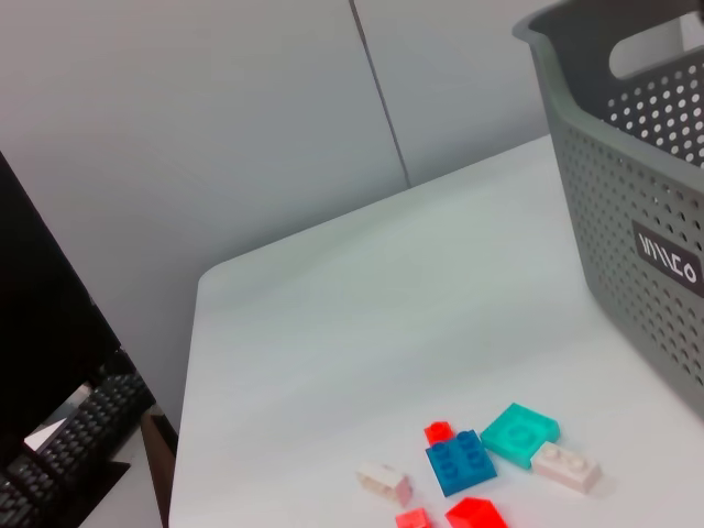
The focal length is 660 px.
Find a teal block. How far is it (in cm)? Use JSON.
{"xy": [519, 431], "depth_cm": 38.2}
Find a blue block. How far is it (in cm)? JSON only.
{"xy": [460, 462], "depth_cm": 37.8}
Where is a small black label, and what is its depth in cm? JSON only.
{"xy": [680, 264], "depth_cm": 30.5}
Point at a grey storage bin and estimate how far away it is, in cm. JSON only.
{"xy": [617, 145], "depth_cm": 30.6}
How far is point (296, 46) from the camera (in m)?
0.685
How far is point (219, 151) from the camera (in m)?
0.726
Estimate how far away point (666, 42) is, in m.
0.747
